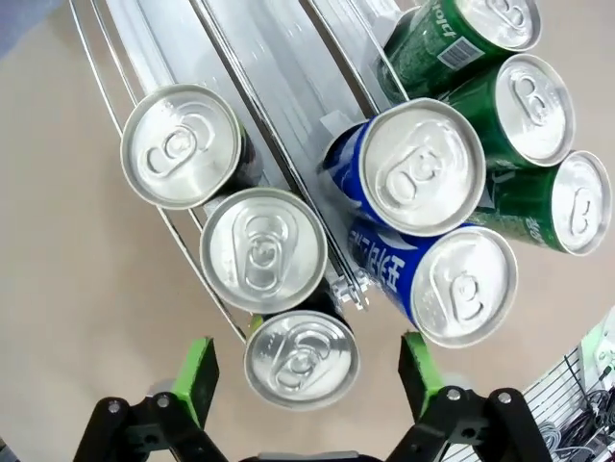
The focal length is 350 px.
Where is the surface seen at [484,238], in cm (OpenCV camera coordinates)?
(7.1, 0.2, 12.8)

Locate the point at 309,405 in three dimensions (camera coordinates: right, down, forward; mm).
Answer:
(0, 81, 150)

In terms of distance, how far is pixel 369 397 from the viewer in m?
0.293

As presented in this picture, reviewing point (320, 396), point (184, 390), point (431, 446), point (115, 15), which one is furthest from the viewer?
point (115, 15)

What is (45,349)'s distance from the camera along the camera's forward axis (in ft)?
0.861

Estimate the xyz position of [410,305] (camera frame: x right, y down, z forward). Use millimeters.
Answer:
(40, 28, 129)

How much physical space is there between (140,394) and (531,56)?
0.383m

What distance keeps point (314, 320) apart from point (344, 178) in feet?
0.205

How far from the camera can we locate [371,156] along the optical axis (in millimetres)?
123

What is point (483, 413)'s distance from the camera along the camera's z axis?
0.085m

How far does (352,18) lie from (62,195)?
0.285 meters

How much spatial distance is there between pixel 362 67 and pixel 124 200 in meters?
0.217

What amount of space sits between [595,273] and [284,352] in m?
0.376

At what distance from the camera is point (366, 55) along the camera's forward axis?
0.802ft

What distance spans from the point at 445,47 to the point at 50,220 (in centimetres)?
32.4

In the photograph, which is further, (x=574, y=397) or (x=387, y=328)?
(x=574, y=397)

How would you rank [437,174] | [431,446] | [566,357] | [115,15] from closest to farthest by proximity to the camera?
[431,446] < [437,174] < [115,15] < [566,357]

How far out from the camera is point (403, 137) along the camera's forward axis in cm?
12.1

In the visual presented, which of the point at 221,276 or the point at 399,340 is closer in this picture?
the point at 221,276

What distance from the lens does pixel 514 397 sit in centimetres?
8.5

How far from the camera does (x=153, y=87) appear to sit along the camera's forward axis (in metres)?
0.235

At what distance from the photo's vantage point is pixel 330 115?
0.216m
